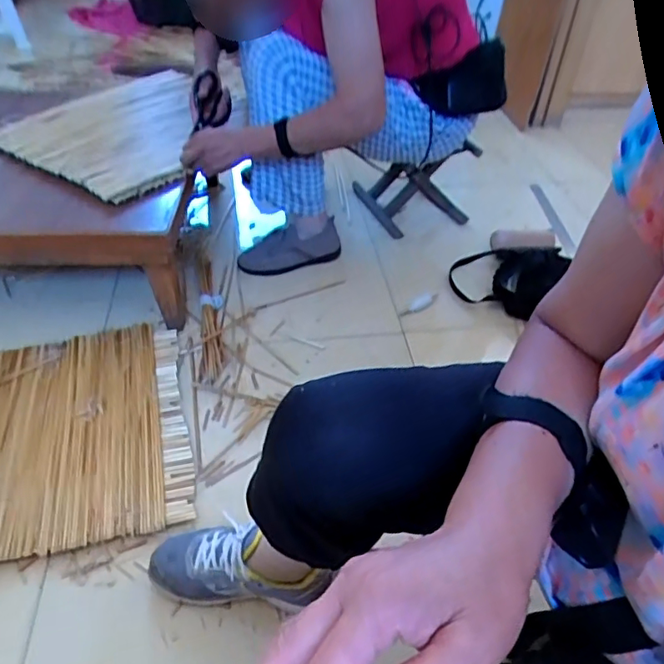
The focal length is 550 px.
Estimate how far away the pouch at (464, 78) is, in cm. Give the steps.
Edges: (418, 95), (504, 46)
True size ≈ 20.3 cm
Size in pixels = √((504 - 418)² + (95 - 46)²) = 99 px
Depth = focal length × true size / size in pixels = 550 × 20.3 / 99 = 112.8 cm
